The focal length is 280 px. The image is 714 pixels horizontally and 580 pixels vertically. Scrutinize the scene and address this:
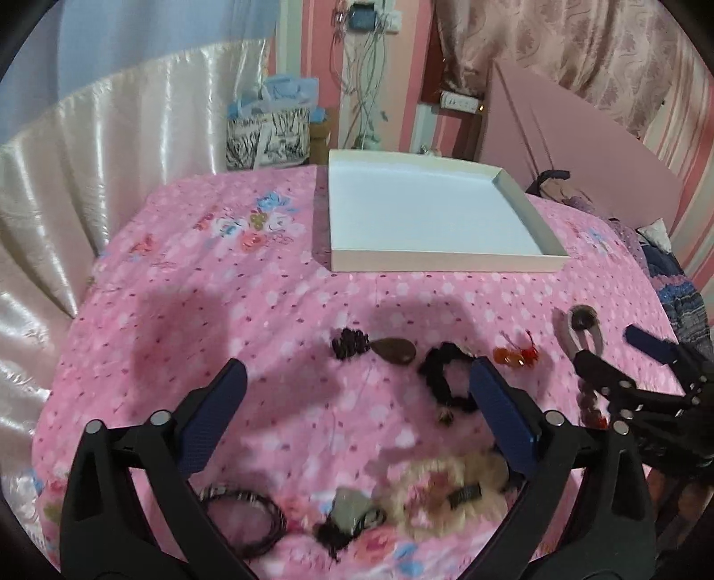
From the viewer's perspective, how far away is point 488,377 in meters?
0.09

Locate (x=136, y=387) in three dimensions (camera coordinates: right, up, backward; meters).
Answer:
(-0.194, -0.091, -0.173)

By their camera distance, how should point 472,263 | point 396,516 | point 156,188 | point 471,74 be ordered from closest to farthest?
point 396,516 → point 472,263 → point 156,188 → point 471,74

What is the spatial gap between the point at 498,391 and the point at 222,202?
38.7 centimetres

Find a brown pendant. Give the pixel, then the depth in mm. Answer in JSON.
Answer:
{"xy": [395, 350], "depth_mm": 235}

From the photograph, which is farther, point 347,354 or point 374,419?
point 347,354

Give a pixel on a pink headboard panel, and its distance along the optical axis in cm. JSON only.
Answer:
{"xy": [571, 134], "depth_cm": 77.0}

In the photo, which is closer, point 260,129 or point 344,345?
point 344,345

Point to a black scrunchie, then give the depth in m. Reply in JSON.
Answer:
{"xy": [446, 379], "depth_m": 0.222}

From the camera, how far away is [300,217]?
343mm

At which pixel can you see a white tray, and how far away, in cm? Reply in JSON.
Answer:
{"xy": [446, 266], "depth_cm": 29.7}

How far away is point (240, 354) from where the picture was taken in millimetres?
219

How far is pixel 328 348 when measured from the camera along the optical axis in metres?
0.23

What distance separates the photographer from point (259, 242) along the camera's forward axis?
0.30m

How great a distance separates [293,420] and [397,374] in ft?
0.31

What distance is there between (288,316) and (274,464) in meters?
0.13

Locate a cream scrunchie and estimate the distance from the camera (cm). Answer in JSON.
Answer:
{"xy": [446, 491], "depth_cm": 15.5}

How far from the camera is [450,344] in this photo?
23.3 cm

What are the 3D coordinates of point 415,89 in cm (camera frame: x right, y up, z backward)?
(21.6, 71.8, -81.4)

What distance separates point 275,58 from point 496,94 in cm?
79.7

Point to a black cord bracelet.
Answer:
[245,519]

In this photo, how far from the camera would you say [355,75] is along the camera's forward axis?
780mm

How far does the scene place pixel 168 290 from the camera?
0.24 metres
